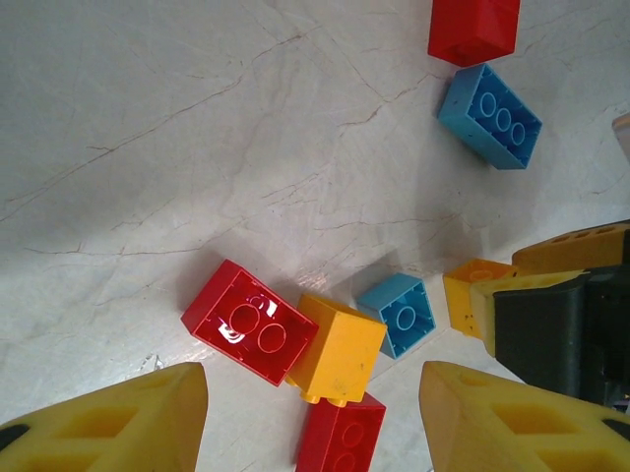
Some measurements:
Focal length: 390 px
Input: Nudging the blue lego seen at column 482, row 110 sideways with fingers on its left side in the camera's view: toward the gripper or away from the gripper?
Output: Away from the gripper.
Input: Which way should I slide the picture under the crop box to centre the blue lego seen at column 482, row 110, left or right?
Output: Left.
